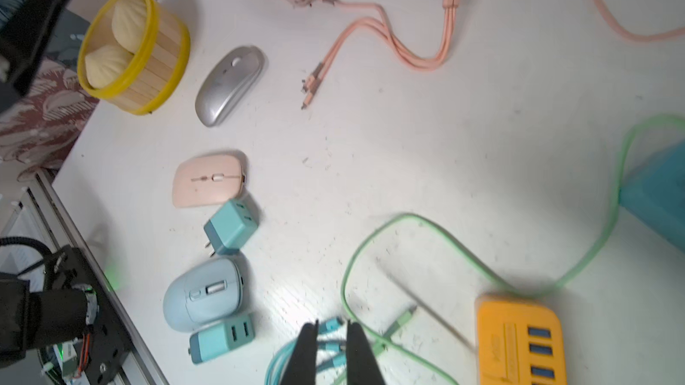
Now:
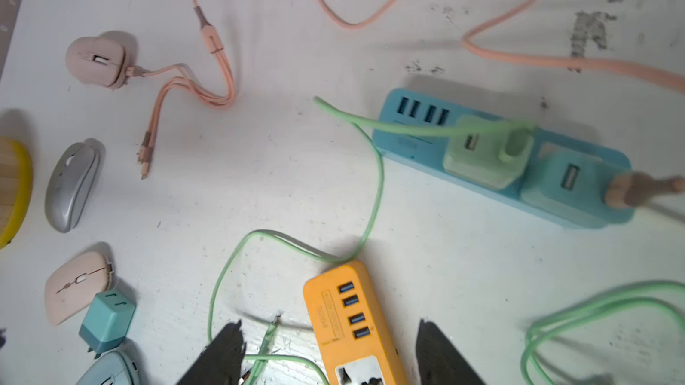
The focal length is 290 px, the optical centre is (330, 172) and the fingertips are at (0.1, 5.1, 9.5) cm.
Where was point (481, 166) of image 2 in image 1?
out of view
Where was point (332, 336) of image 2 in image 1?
[503, 375]
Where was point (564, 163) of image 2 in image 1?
out of view
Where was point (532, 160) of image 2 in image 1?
out of view
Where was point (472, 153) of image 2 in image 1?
out of view
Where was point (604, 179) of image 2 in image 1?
out of view
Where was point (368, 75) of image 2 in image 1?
[632, 102]
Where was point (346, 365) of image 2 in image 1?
out of view
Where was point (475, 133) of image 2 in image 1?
out of view
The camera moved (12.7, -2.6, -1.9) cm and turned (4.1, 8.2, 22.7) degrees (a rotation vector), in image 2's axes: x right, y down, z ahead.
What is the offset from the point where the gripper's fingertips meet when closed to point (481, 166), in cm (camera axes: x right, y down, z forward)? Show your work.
In image 1: out of view, so can't triangulate
Estimated depth ≈ 16.2 cm
Right of the camera = (x − centre x) × depth / focal length = (481 − 330) × 16.2 / 290 = 8.4 cm
Down from the camera = (y − centre y) × depth / focal length = (166 − 172) × 16.2 / 290 = -0.3 cm
Offset = (right, down, depth) − fingertips = (8.4, -0.3, 16.2) − (0.1, 5.1, 9.5) = (8.3, -5.4, 6.7) cm
If I closed now, would that point be between the fingertips? no
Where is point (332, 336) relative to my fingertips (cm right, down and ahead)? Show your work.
In image 1: (503, 375)
Lens distortion: small
With the camera's turn undone = (503, 375) rotated by (-4.1, -8.2, -22.7) degrees = (521, 314)
Shift in x = 521 − 332 = 189 px
Pixels from centre = 521 − 330 = 191 px
Depth = (focal length × move right − pixels from centre × move ahead) / shift = (290 × 12.7 − 191 × (-1.9)) / 189 = (3683 − (-362.9)) / 189 = 4045.9 / 189 = 21.4 cm
Right of the camera ≈ 0.2 cm
Down from the camera ≈ 11.3 cm
Offset = (right, down, depth) − fingertips = (0.2, 11.3, 21.4) − (0.1, 5.1, 9.5) = (0.1, 6.2, 11.9) cm
If I closed now, would that point be between the fingertips? no
